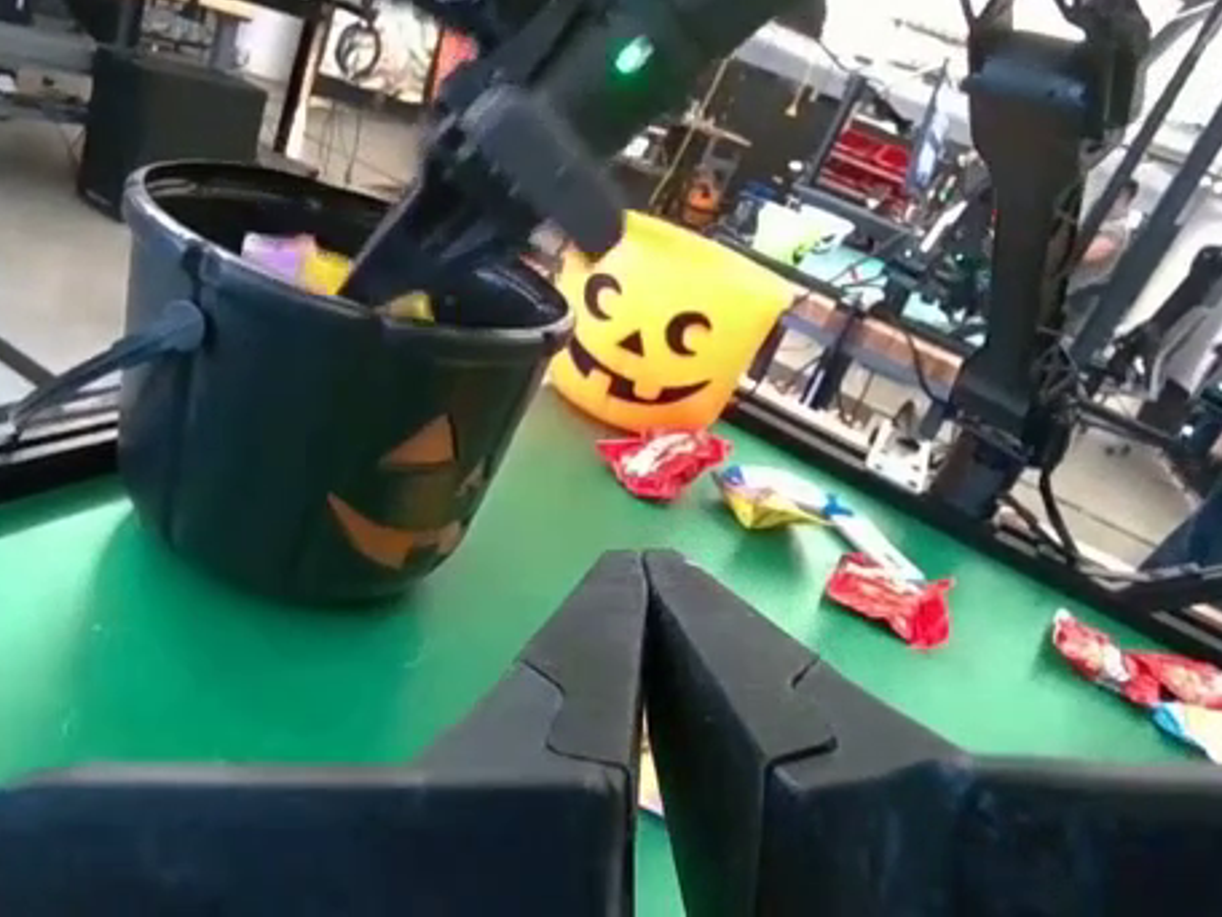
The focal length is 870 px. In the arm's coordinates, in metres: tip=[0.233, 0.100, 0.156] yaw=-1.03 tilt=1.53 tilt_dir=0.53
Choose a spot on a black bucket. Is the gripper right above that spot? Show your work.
Black bucket: pixel (322, 416)
Where the gripper would land: below the picture
Error right in the picture ≈ -0.073 m
Error up in the picture ≈ 0.170 m
Picture right, in the arm's axes = (cos(yaw), sin(yaw)) = (cos(-1.03), sin(-1.03)) = (0.515, -0.857)
Picture up, in the arm's axes = (-sin(yaw), cos(yaw)) = (0.857, 0.515)
Move = error right × picture right + error up × picture up = -0.073 × (0.515, -0.857) + 0.170 × (0.857, 0.515) = (0.108, 0.150) m
Target = tip + move = (0.233, 0.100) + (0.108, 0.150) = (0.341, 0.250) m
Distance to move = √(0.108² + 0.150²) = 0.185 m
Lined up (within 0.02 m)? 0.185 ≥ 0.02, so no
